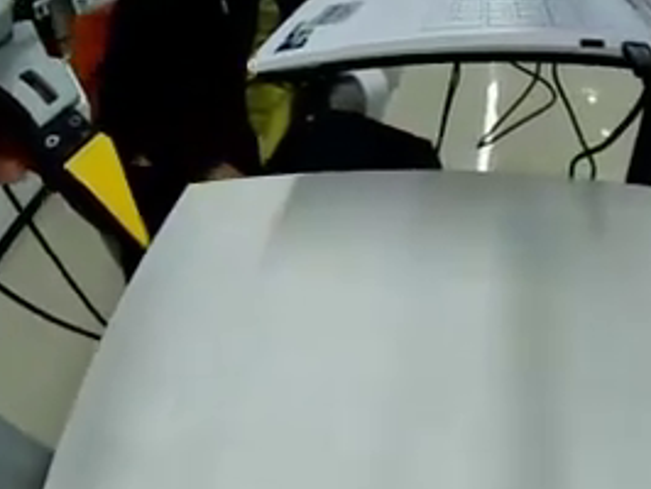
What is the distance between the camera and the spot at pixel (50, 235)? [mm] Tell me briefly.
The spot at pixel (50, 235) lies at roughly 2068mm from the camera.
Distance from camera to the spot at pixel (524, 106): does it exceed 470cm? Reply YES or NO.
NO
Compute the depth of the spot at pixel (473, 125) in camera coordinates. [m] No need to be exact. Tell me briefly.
The estimated depth of the spot at pixel (473, 125) from the camera is 2.03m.
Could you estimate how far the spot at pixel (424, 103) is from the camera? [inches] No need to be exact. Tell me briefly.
From the lens, the spot at pixel (424, 103) is about 87in away.
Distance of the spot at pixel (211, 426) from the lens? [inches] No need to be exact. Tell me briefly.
The spot at pixel (211, 426) is at a depth of 11in.
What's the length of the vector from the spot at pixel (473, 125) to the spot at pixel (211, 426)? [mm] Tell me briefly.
Going straight from the spot at pixel (473, 125) to the spot at pixel (211, 426) covers 1961mm.
